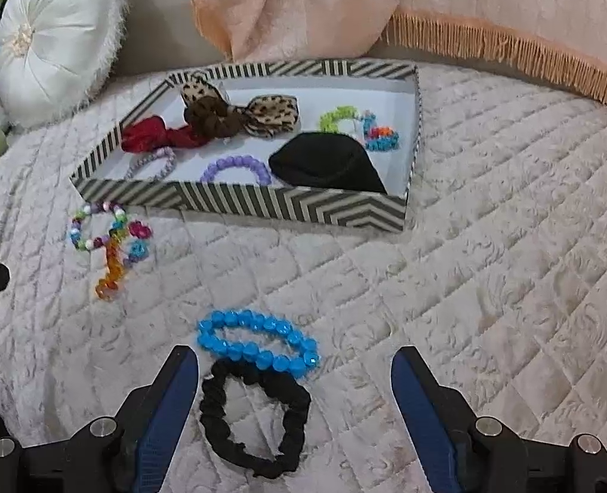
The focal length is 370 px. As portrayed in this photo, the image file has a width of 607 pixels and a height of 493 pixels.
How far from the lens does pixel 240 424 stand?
0.600 feet

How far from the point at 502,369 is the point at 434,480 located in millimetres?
143

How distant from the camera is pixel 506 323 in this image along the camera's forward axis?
201 millimetres

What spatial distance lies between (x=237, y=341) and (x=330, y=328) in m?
0.058

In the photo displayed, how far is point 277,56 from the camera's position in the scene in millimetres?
500

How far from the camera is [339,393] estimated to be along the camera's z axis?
0.190 m

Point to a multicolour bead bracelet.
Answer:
(98, 224)

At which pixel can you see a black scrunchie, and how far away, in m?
(256, 424), 0.182 m

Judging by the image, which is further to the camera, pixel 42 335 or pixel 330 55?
pixel 330 55

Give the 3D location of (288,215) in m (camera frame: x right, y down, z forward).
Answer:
(-0.011, -0.023, 0.277)

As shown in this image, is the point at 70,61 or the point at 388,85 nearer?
the point at 388,85

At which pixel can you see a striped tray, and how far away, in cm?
[250,203], 27.6 cm

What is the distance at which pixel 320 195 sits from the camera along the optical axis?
0.250 metres

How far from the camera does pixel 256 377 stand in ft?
0.628

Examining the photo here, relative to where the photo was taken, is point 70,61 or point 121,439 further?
point 70,61

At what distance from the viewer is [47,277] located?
28.1 cm

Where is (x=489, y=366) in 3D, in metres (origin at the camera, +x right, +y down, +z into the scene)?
(0.109, 0.068, 0.186)

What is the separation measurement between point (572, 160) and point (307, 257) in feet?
0.943

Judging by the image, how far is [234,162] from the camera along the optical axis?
334 millimetres

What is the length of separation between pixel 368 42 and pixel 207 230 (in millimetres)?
351

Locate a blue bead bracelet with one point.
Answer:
[256,344]

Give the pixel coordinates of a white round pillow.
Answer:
(54, 33)

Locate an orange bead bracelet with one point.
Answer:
[111, 275]
